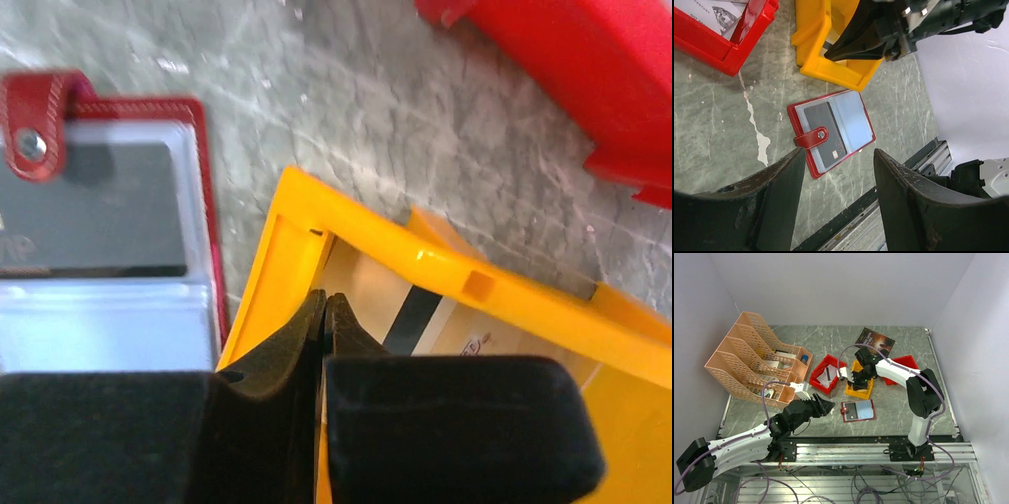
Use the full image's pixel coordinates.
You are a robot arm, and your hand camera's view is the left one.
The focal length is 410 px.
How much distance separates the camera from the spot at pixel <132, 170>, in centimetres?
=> ~15.5 cm
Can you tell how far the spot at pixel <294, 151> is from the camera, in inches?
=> ~6.4 in
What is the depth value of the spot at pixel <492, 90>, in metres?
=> ~0.157 m
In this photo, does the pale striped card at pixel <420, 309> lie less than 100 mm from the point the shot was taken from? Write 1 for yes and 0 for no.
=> 0
